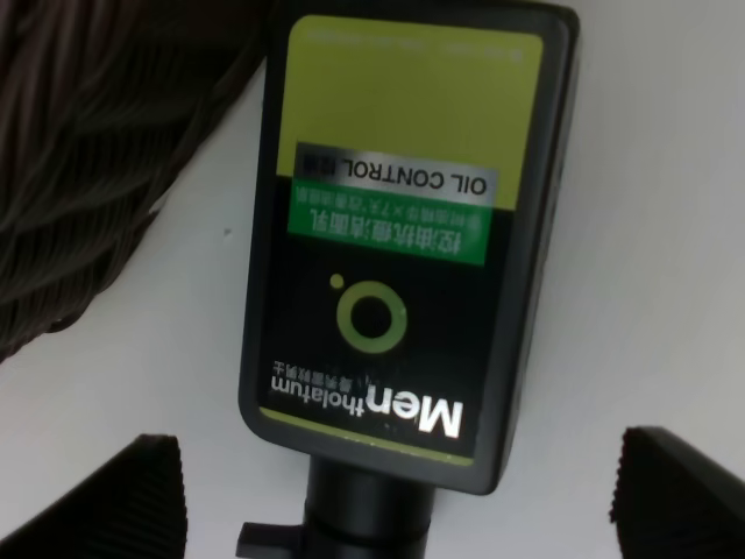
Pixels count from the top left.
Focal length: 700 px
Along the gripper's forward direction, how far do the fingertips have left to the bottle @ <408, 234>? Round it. about 3 centimeters
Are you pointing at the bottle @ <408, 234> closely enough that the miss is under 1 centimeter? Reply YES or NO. NO
